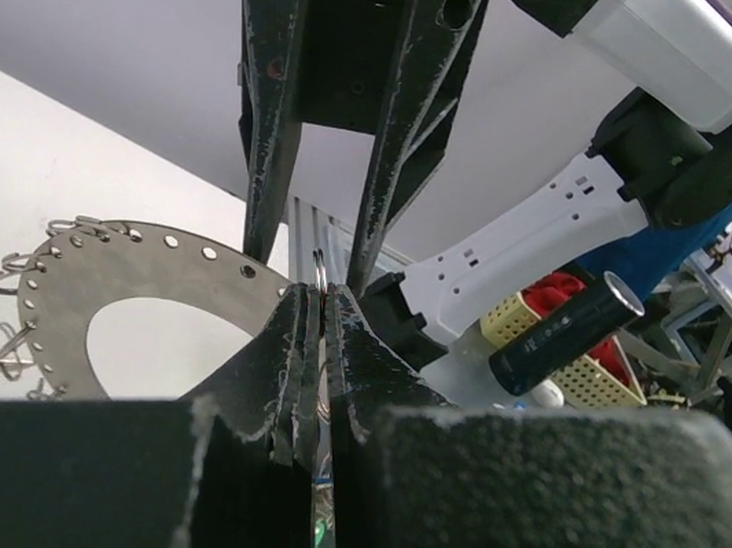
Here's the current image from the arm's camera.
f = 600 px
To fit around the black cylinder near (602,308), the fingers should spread 7 cm.
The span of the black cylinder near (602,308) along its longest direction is 21 cm.
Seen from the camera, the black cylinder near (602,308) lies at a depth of 76 cm.
